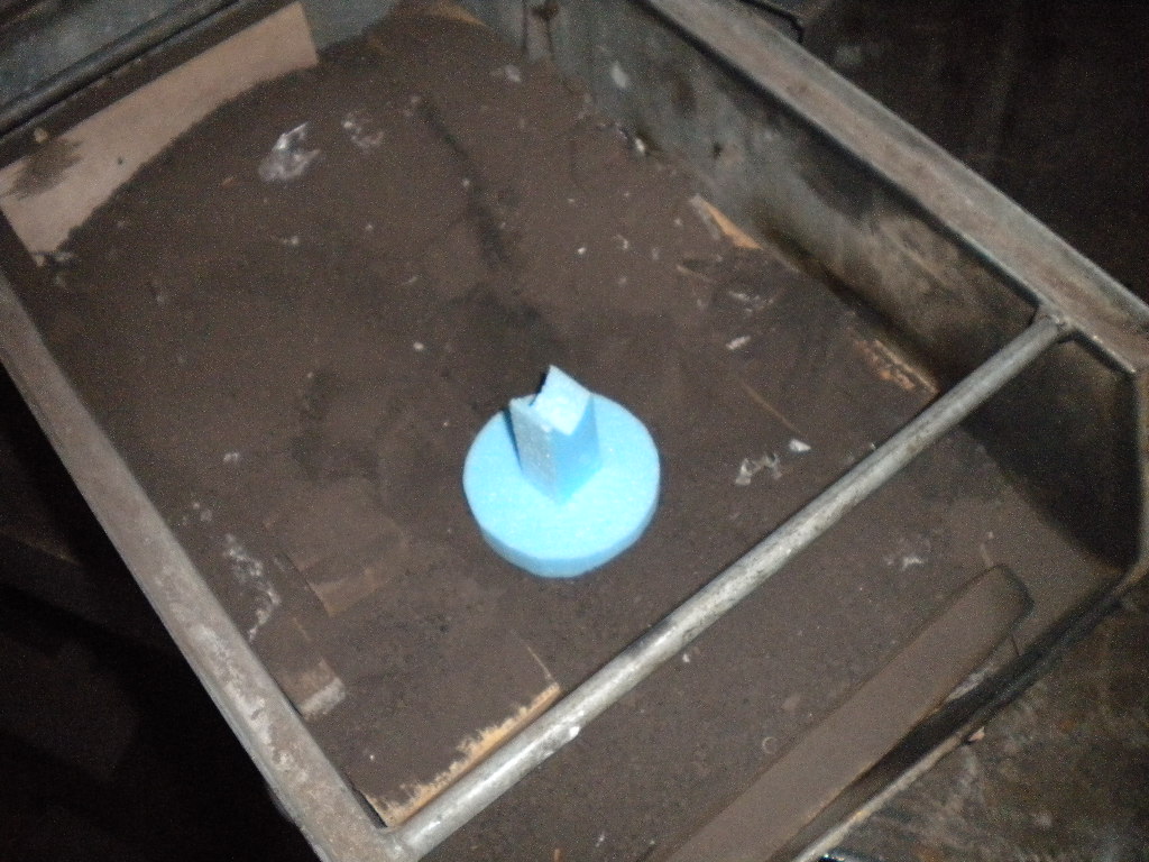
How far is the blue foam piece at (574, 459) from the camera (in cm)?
87.5
